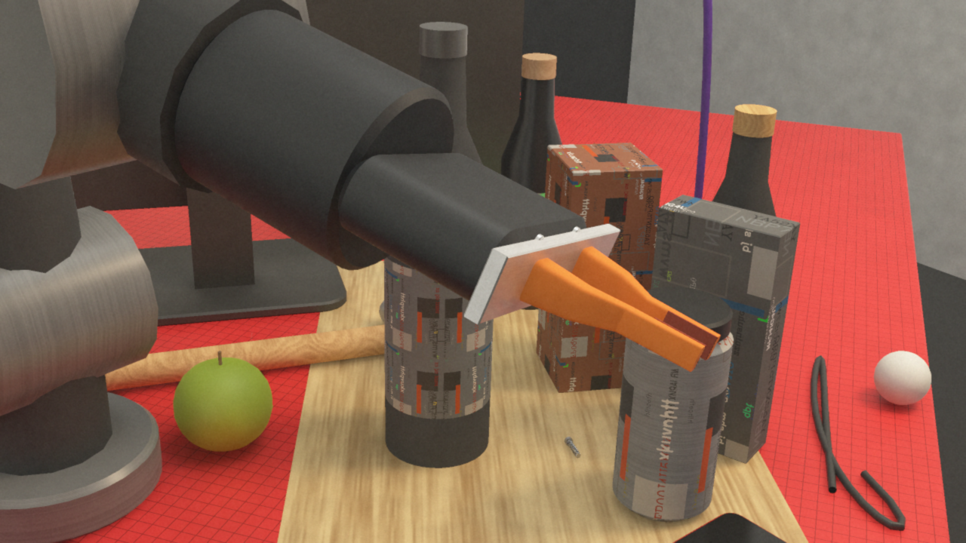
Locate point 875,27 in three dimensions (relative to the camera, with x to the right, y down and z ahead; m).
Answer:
(1.194, -0.743, 3.222)

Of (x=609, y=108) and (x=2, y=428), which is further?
(x=609, y=108)

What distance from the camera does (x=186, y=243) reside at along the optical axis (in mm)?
1116

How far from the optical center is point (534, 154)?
0.935 meters

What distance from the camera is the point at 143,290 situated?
2.181 ft

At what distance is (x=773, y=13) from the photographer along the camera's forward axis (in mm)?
3509

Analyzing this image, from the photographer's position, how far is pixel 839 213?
1267mm

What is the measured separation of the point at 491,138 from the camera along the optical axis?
1.036m

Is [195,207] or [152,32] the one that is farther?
[195,207]

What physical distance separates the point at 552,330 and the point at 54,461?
0.383 meters

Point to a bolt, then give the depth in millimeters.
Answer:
(572, 446), 766 millimeters

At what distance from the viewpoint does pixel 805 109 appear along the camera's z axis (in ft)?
11.445

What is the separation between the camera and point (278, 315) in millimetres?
961

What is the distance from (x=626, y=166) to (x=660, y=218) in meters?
0.067

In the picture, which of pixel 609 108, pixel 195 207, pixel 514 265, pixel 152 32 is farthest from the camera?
pixel 609 108

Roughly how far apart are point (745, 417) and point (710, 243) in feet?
0.421

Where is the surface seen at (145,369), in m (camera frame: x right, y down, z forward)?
(-0.263, 0.076, 0.823)

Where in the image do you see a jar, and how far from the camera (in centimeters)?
[672,418], 65.7 centimeters

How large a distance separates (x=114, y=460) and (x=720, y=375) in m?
0.389
